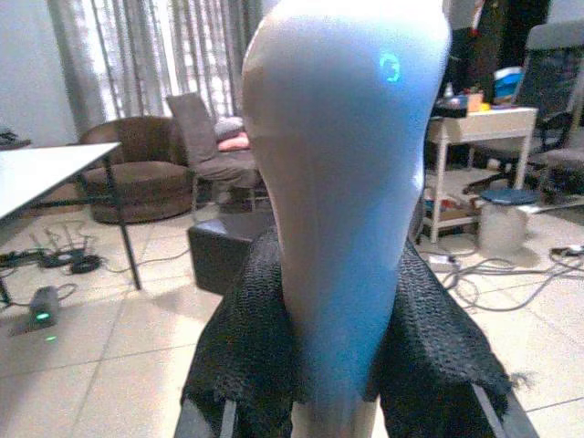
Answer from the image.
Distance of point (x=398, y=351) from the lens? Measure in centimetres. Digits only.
6.3
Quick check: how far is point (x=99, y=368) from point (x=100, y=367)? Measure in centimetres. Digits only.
0.6
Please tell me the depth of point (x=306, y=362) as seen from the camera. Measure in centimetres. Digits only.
6.5
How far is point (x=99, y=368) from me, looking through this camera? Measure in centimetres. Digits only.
117.4
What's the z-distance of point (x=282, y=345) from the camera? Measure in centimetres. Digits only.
6.0
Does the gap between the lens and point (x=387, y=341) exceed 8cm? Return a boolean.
false
